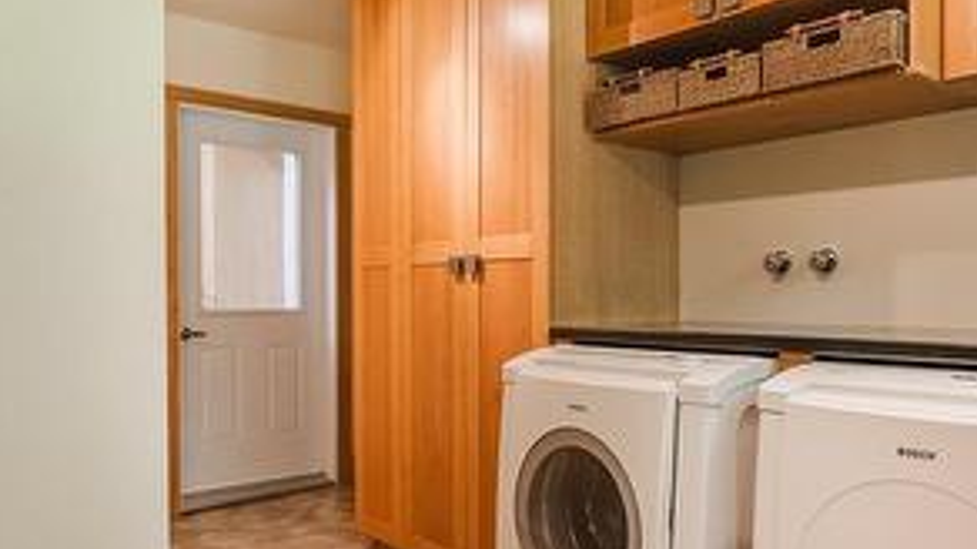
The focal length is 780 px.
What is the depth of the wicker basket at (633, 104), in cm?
227.9
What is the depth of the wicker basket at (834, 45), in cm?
184.0
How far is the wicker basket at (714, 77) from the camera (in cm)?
210.0
